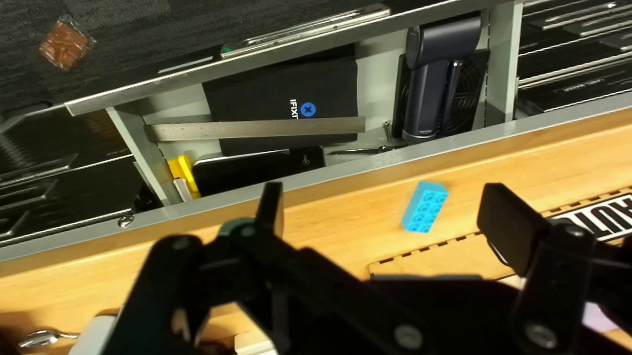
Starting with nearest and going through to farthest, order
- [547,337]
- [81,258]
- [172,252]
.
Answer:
[547,337], [172,252], [81,258]

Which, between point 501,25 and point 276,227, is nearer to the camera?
point 276,227

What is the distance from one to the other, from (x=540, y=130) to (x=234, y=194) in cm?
42.5

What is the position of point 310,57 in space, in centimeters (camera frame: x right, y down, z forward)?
(-0.9, -15.7, 46.9)

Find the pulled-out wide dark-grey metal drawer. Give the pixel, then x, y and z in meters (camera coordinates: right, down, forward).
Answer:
(378, 93), at (0.093, -0.130, 0.552)

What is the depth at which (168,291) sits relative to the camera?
8.7cm

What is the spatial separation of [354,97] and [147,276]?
1.455ft

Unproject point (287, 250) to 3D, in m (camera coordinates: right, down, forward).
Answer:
(-0.008, 0.020, 0.098)

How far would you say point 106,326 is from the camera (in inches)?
18.88

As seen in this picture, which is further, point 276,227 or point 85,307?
point 85,307

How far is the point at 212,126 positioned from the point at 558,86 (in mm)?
522

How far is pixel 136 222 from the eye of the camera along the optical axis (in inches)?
19.38

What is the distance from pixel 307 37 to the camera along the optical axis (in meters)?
0.45

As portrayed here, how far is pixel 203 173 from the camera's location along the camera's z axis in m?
0.55

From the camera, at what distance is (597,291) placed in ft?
0.38

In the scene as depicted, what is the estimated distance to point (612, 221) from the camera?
0.49m

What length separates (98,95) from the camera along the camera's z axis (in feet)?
1.47

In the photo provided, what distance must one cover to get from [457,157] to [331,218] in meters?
0.18
